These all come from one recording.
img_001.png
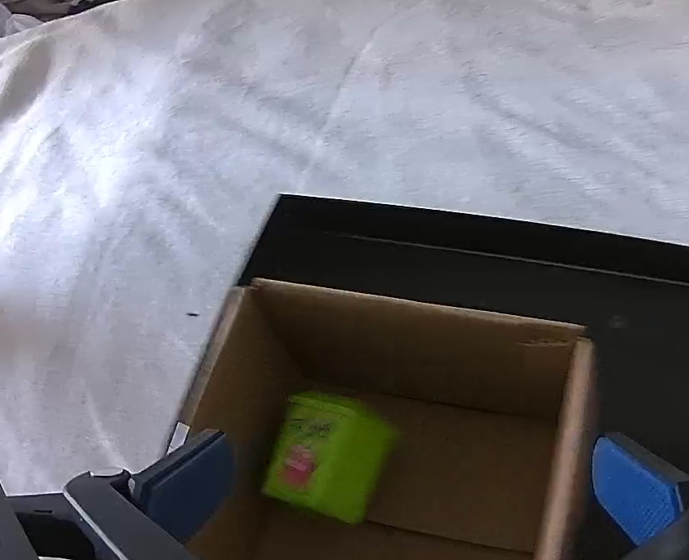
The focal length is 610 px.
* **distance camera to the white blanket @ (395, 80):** 47.3 centimeters
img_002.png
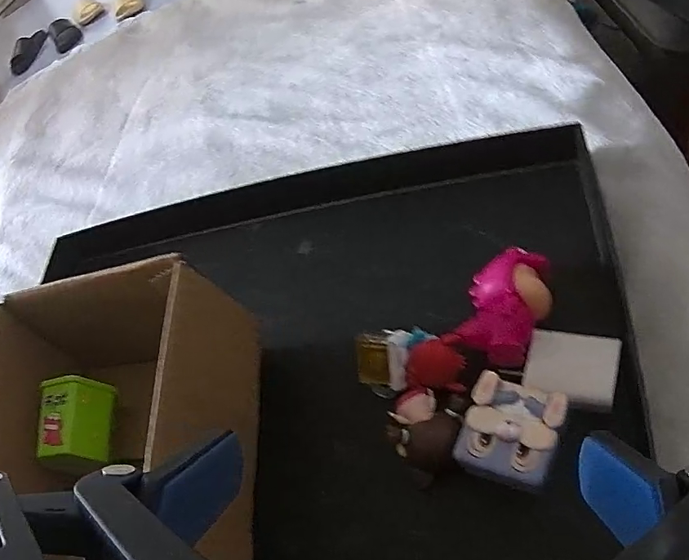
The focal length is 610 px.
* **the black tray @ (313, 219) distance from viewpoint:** 39.6 centimeters
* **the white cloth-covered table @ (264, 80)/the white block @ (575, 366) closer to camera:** The white block
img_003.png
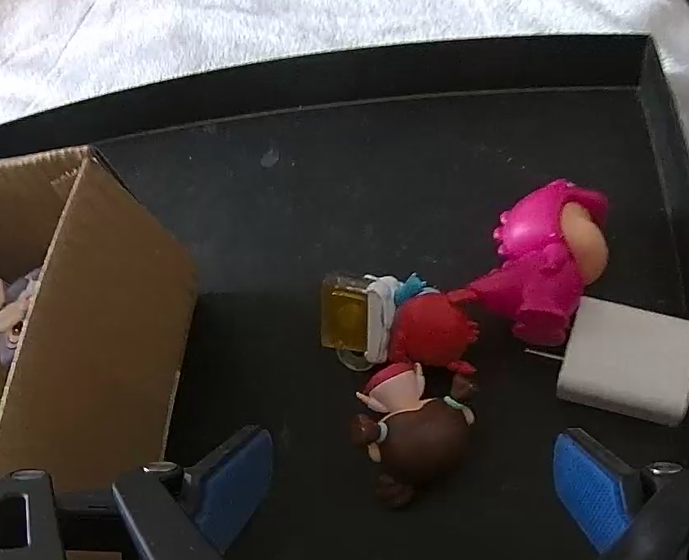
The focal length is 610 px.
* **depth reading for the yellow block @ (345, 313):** 21.3 centimeters
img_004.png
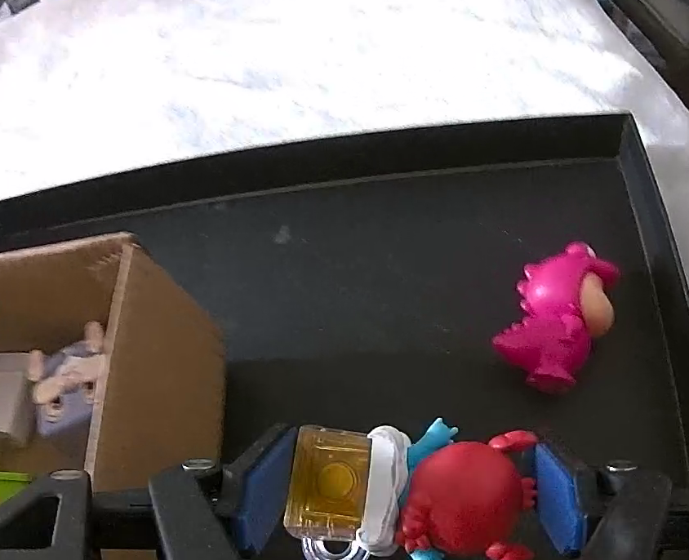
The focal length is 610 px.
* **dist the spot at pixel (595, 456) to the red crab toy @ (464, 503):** 13.4 centimeters
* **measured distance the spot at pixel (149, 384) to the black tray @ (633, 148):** 23.5 centimeters
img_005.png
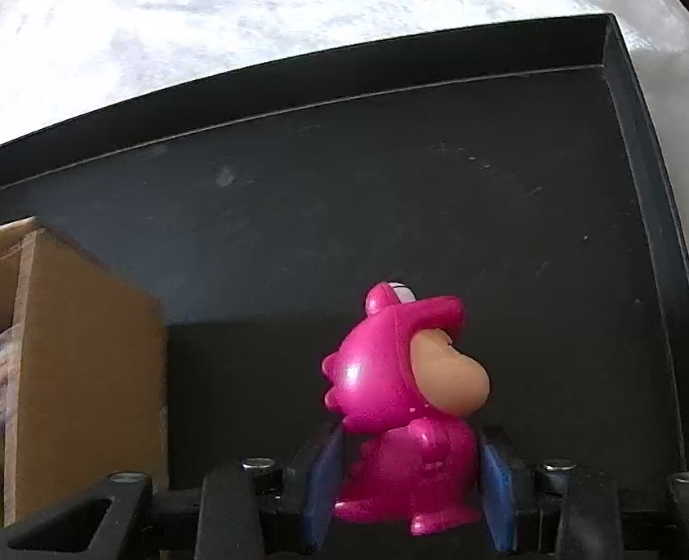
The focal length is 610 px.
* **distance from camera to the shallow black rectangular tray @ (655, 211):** 20.2 centimeters
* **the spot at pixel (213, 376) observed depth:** 24.1 centimeters
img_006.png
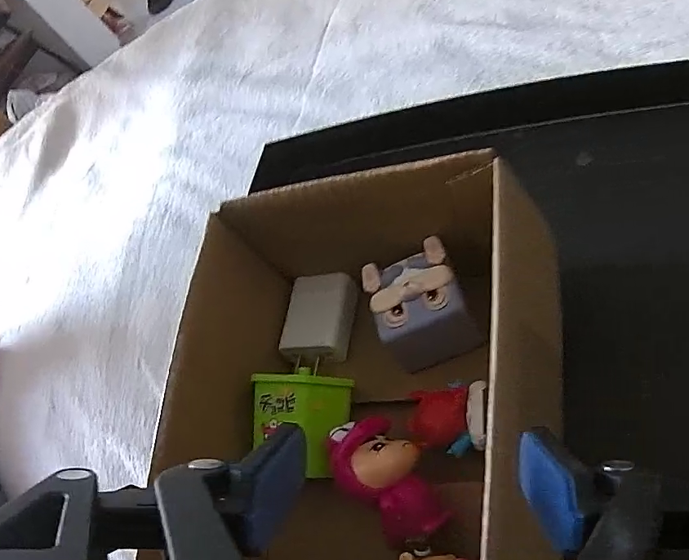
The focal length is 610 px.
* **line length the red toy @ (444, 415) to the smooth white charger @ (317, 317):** 9.2 centimeters
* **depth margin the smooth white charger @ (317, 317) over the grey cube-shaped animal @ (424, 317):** 5.2 centimeters
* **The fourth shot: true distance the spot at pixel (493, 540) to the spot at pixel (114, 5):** 60.6 centimeters
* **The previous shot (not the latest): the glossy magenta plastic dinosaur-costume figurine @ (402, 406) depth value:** 11.8 centimeters
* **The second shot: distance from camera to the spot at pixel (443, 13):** 47.4 centimeters
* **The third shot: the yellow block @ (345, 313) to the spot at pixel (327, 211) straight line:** 6.4 centimeters
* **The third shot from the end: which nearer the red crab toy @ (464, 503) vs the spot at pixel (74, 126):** The red crab toy @ (464, 503)
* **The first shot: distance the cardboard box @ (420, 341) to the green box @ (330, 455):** 6.1 centimeters
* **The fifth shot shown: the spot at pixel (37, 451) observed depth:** 15.4 centimeters
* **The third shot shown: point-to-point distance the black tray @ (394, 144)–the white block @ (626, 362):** 14.2 centimeters
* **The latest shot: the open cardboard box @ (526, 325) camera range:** 21.4 centimeters
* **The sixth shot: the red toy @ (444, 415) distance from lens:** 25.8 centimeters
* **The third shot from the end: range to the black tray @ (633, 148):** 26.4 centimeters
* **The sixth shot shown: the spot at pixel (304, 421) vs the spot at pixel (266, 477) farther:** The spot at pixel (304, 421)
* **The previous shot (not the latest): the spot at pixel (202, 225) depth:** 26.9 centimeters
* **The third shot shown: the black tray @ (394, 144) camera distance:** 27.0 centimeters
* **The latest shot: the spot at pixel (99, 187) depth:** 60.1 centimeters
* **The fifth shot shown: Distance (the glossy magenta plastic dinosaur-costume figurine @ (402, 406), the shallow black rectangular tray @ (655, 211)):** 14.2 centimeters
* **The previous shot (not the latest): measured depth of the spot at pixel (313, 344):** 23.4 centimeters
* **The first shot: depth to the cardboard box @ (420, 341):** 24.7 centimeters
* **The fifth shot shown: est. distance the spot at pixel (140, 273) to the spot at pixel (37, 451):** 12.6 centimeters
